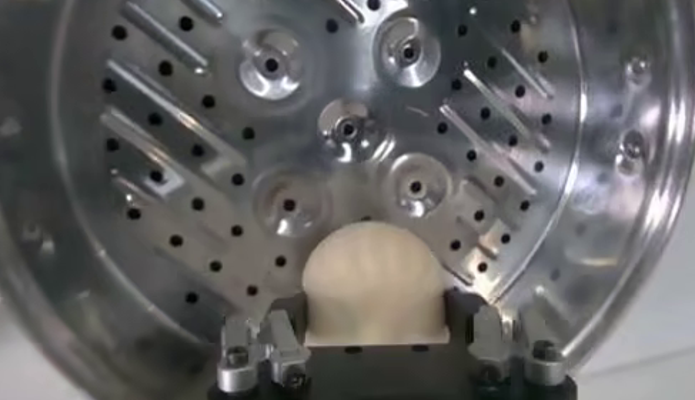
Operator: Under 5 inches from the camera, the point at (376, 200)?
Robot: no
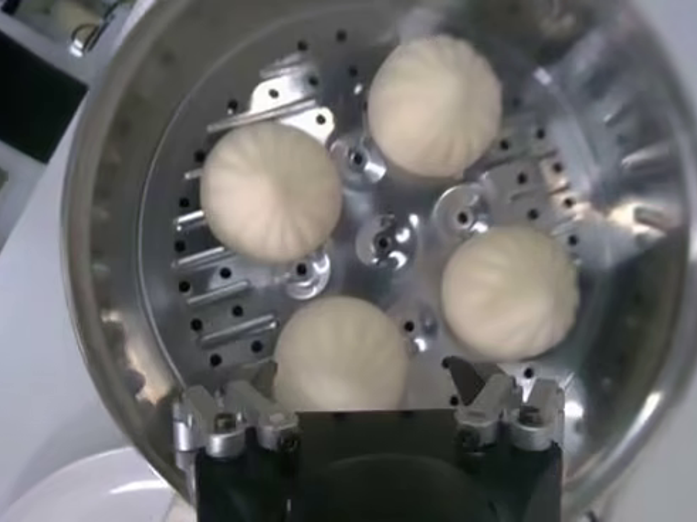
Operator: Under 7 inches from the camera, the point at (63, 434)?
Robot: no
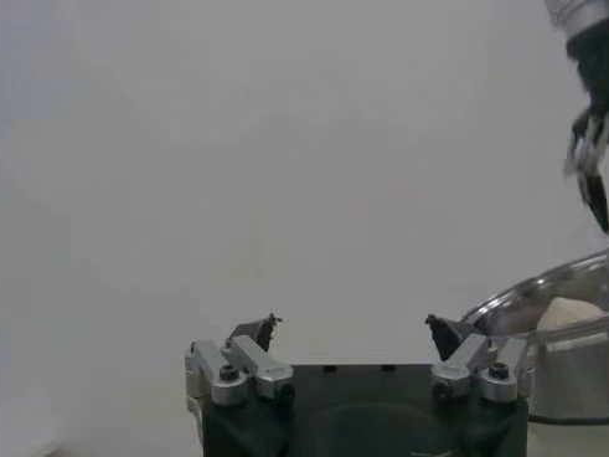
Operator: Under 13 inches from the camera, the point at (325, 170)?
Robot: no
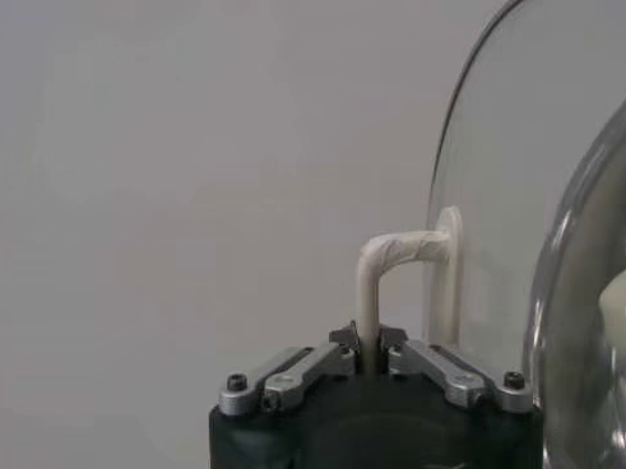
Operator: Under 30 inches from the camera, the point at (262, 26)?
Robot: yes
